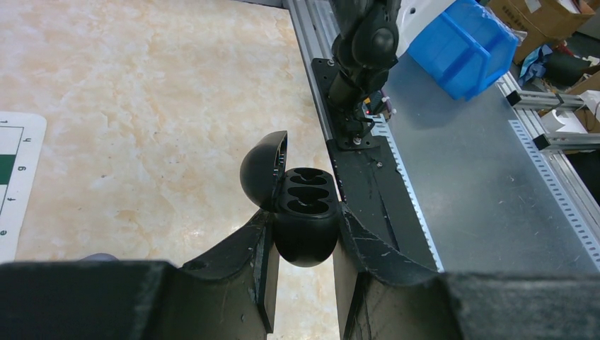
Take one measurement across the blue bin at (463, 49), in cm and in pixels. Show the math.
Actual size ≈ 18.4 cm
Edges: (435, 80), (496, 20)
Apparent size = √((496 - 435)² + (80 - 20)²) = 86 px
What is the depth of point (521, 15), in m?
2.57
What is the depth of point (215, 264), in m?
0.07
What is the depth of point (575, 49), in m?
2.79
